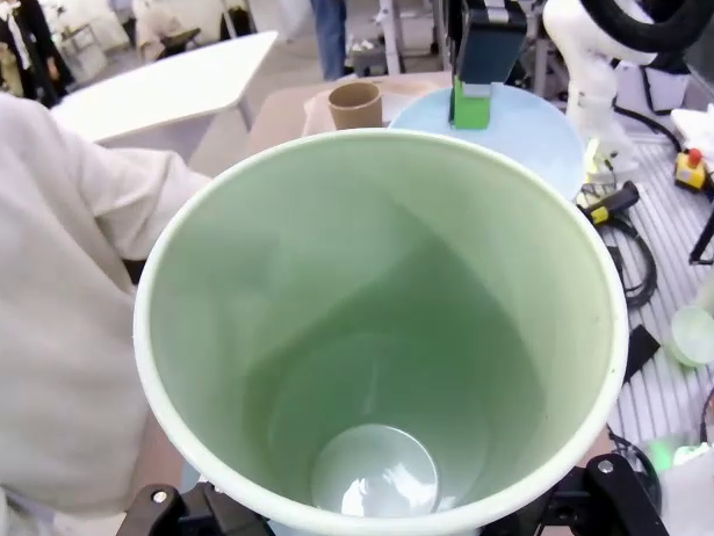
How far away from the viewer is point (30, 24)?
2297 millimetres

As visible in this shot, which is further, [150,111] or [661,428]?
[150,111]

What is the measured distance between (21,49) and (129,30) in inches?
67.46

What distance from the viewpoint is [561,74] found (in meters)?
2.622

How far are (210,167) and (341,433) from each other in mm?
2459

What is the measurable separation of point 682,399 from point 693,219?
46.4 centimetres

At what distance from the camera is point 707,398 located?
481mm

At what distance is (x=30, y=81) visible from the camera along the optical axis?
8.687 feet

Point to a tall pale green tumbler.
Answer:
(377, 335)

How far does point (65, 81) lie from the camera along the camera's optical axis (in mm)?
2835

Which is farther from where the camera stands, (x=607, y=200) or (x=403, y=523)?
(x=607, y=200)

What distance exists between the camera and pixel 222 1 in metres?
3.145

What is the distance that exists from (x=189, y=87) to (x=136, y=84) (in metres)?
0.373

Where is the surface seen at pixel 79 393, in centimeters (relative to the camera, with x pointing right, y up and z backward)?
(-32.8, -14.8, -40.8)

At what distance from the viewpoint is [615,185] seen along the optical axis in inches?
32.27

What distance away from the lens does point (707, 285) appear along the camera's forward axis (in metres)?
0.589

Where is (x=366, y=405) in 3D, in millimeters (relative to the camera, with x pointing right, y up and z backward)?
(4, -59, -176)

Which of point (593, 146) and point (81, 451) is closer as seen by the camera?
point (81, 451)
